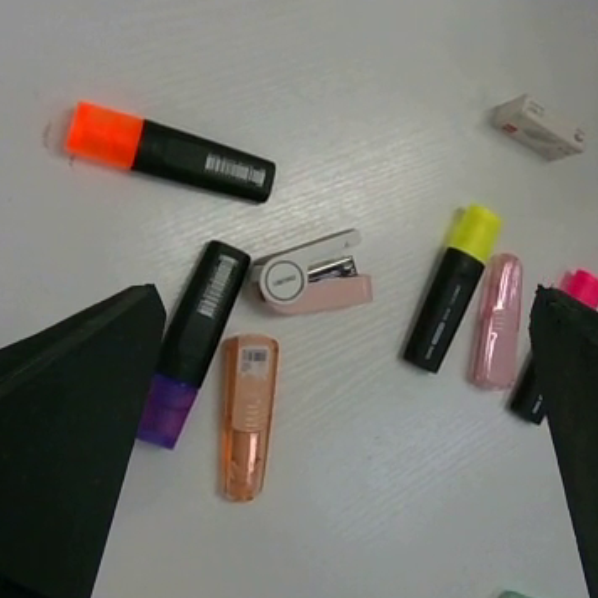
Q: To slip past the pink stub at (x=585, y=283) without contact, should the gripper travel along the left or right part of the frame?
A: left
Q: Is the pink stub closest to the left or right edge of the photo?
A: right
